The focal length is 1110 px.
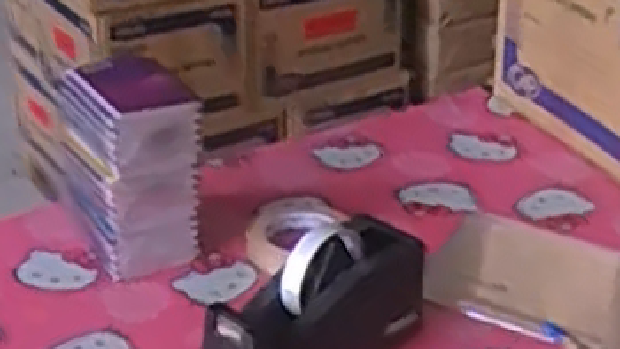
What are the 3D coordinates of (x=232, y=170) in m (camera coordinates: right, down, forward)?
(-0.085, -0.004, 1.217)

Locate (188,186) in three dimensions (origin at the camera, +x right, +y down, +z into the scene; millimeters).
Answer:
(-117, 12, 1068)

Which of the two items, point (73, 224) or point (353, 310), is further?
point (73, 224)

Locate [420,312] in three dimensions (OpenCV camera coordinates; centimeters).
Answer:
(9.6, 12.0, 97.6)

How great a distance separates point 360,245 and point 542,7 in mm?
567

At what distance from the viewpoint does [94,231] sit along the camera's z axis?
1.07 meters

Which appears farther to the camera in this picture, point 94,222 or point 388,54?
point 388,54

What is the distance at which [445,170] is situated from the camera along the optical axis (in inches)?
49.93

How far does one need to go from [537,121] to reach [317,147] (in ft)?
1.07

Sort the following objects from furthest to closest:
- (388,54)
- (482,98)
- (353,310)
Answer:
(388,54), (482,98), (353,310)

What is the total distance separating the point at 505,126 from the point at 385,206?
0.845 feet

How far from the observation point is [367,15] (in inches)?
111.31

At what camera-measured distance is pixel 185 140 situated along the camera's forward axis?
3.436 ft

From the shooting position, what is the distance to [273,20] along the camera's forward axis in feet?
8.47

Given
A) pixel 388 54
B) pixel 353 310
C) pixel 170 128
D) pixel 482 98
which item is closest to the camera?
pixel 353 310

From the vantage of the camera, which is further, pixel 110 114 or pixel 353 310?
pixel 110 114

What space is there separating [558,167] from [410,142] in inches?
7.23

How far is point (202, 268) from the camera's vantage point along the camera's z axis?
1100mm

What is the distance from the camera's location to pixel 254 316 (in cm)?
90.9

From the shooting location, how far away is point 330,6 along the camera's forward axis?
2720mm

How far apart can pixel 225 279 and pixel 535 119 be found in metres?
0.57

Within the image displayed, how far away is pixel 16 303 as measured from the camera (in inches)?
41.77

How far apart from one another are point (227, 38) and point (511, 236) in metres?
1.42
